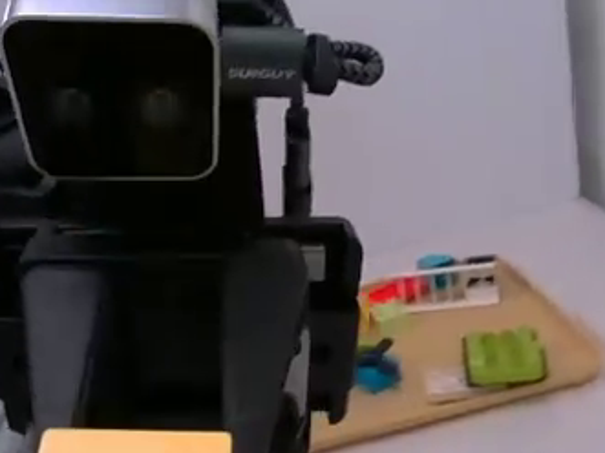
Guess how far the point at column 331, row 221 is from the lens. Report lengths in inches.

7.7

Depth of the point at column 344, row 355 minus depth of the point at column 300, row 322? Report lengths in inches.

1.7

Quick one: the point at column 180, row 269 or the point at column 397, row 362, which is farther out from the camera?

point at column 397, row 362

Need the closer of the point at column 424, row 337 and the point at column 225, row 99 to the camera.

point at column 225, row 99

The point at column 344, row 355 is how far from the point at column 424, row 337? Report lengths in inches.

19.4

What is the Euclidean distance between the point at column 225, row 99 and the point at column 300, row 322? Report lengths in inches.

2.1

I need the actual distance from the point at column 331, row 221 to the point at column 180, row 269, not the on-screen one. Report lengths in inches.

1.9

